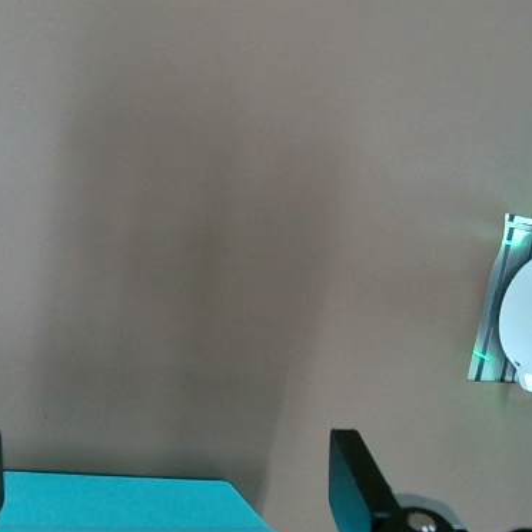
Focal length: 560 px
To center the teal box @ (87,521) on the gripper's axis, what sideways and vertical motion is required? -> 79mm to the left, then 187mm down.
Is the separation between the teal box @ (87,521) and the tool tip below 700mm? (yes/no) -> Yes.
